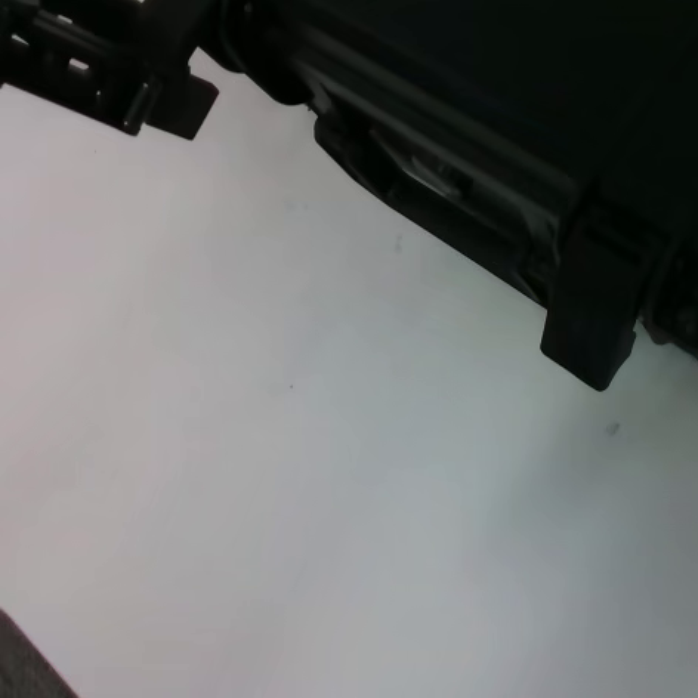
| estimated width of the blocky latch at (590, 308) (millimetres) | 24 |
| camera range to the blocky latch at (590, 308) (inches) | 10 |
